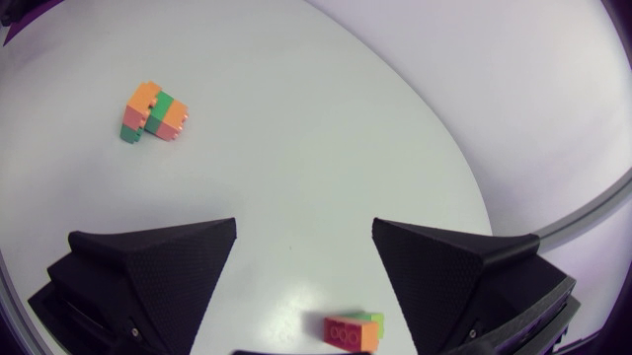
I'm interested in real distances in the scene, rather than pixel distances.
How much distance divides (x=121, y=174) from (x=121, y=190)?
0.060ft

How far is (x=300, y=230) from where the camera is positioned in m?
0.236

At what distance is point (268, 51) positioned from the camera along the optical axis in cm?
35.1

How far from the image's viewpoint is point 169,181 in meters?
0.194

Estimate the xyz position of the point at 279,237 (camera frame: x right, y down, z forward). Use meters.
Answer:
(-0.028, 0.073, 0.222)

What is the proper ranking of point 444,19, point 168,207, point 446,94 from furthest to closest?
1. point 446,94
2. point 444,19
3. point 168,207

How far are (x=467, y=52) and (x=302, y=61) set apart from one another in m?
0.440

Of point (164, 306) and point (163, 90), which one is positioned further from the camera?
point (163, 90)

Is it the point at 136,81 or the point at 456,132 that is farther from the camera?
the point at 456,132

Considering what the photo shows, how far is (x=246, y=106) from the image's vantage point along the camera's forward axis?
27.7 centimetres

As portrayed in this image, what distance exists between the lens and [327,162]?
29.6cm

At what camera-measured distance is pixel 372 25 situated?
1.729 ft

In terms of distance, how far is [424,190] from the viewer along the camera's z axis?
37.0 cm

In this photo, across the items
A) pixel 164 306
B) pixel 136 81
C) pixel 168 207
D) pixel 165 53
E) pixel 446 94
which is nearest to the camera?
pixel 164 306

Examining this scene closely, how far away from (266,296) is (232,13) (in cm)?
49.1

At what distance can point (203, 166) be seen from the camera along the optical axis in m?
0.219

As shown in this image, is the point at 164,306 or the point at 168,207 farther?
the point at 168,207

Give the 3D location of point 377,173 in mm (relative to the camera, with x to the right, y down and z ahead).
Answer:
(107, 10, 331)

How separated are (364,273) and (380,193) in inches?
4.72

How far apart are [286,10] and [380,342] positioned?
0.685m

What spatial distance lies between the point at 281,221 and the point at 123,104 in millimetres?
240

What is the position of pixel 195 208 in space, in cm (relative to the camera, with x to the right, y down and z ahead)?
(-10.9, 4.1, 19.6)

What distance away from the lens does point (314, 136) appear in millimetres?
307
